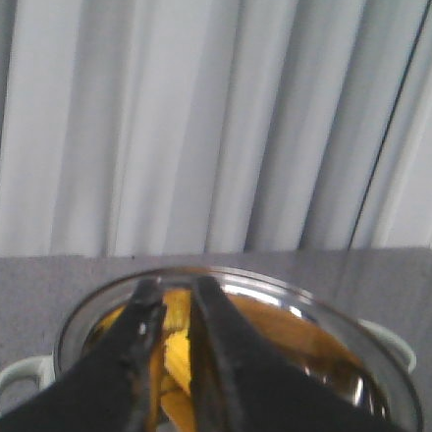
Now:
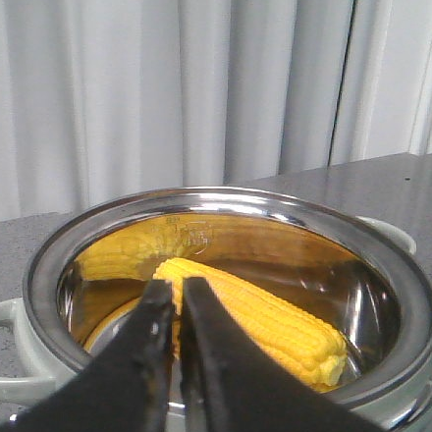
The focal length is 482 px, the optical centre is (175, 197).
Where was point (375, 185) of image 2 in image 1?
[391, 276]
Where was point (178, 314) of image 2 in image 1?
on the gripper
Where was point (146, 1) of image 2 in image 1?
[198, 79]
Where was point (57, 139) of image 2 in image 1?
[95, 189]
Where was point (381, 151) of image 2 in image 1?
[402, 241]
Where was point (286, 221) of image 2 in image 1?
[299, 316]
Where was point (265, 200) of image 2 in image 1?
[282, 292]
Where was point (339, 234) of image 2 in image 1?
[345, 338]
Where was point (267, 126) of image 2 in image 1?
[293, 202]
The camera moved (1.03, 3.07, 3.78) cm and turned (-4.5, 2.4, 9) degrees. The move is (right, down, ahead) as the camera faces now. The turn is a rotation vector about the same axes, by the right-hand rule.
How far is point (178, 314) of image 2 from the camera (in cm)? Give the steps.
In image 1: it moves with the camera, so can't triangulate
Depth by eye ≈ 10.3 cm
